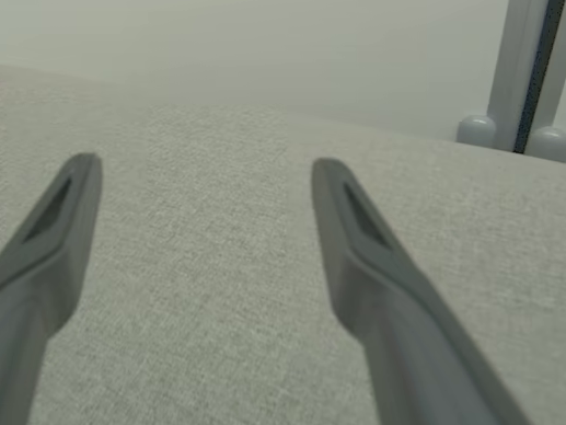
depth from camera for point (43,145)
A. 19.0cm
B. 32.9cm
B
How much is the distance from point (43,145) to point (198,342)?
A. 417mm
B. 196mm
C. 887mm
B
